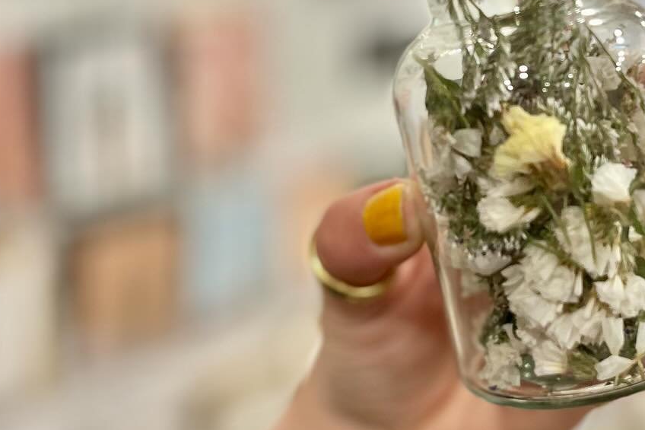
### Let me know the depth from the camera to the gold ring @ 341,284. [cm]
approximately 41.1 cm

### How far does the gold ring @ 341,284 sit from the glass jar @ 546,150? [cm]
approximately 7.4 cm

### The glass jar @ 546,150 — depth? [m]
approximately 0.361 m

